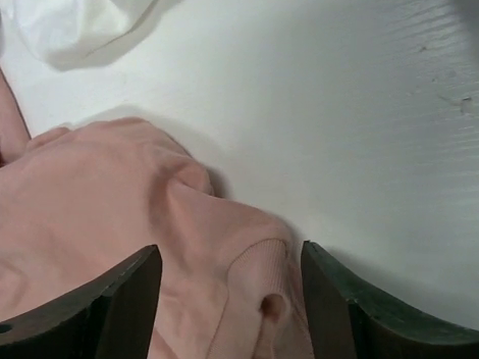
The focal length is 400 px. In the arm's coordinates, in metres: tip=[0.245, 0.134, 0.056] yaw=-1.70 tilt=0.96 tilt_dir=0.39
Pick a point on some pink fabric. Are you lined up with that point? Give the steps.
Pink fabric: at (12, 235)
Spot straight below the gripper: (268, 242)
Gap right in the image ~ -0.163 m
Gap up in the image ~ -0.007 m
Image right, in the arm's axes = (cos(yaw), sin(yaw)) = (cos(-1.70), sin(-1.70)) = (-0.129, -0.992)
Image up, in the arm's axes = (-sin(yaw), cos(yaw)) = (0.992, -0.129)
Move = gap right * image right + gap up * image up = -0.163 * (-0.129, -0.992) + (-0.007) * (0.992, -0.129) = (0.014, 0.163) m
Target = tip + move = (0.245, 0.134) + (0.014, 0.163) = (0.259, 0.297) m
Length of the move = sqrt(0.014**2 + 0.163**2) = 0.164 m
Lined up (within 0.02 m)? 0.164 >= 0.02, so no
